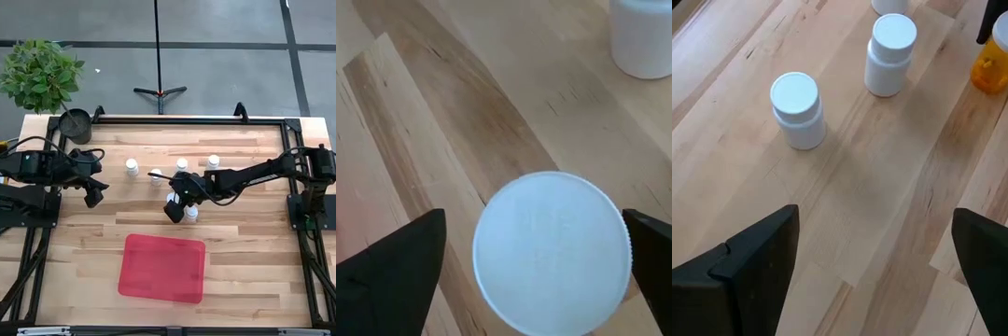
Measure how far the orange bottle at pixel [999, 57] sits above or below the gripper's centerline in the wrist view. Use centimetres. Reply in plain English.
Around 6 centimeters up, I think.

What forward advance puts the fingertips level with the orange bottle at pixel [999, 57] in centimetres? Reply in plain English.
Roughly 18 centimeters.

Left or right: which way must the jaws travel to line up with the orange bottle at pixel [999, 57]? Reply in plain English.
From what I can see, right.

